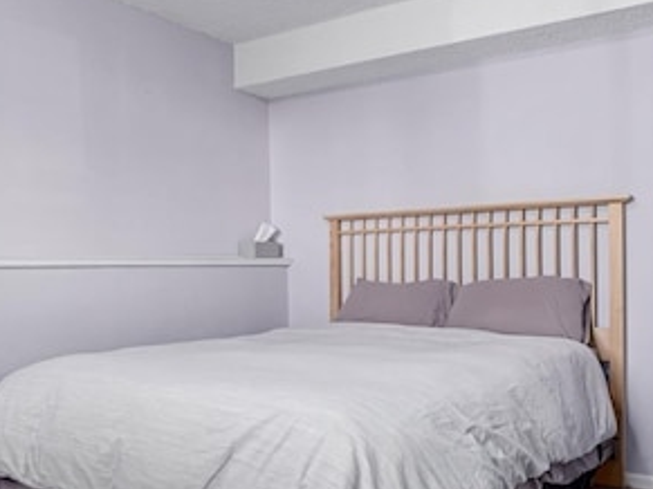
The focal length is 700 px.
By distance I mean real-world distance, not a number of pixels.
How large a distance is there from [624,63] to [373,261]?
164 centimetres

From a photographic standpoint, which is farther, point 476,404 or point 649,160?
point 649,160

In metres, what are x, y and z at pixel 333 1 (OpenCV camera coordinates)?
(0.03, -1.21, 3.45)

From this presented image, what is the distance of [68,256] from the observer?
3.10 m

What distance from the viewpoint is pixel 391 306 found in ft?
11.6

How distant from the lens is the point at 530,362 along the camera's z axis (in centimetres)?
240

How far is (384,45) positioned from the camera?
352 centimetres

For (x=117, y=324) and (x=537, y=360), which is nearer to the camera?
(x=537, y=360)

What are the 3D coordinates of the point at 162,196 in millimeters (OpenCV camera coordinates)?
(-856, -254, 3647)

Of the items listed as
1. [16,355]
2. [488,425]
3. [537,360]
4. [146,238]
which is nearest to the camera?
[488,425]

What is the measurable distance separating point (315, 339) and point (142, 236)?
1.15m

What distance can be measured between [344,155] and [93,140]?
57.5 inches

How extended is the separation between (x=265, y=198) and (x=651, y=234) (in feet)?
7.30

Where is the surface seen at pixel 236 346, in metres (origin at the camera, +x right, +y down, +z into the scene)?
(-0.34, 0.39, 2.66)

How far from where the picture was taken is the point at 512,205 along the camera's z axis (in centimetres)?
349

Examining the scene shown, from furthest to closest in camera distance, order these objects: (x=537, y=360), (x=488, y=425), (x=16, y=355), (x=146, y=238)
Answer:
(x=146, y=238)
(x=16, y=355)
(x=537, y=360)
(x=488, y=425)

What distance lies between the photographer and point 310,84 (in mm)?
4029

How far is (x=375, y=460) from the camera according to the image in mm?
1498

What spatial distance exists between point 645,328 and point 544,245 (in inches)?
23.5

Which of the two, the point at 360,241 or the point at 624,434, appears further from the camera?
the point at 360,241

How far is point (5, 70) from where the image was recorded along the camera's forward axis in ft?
9.62

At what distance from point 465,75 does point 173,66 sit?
1.56 metres

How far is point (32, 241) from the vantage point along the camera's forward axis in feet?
9.90
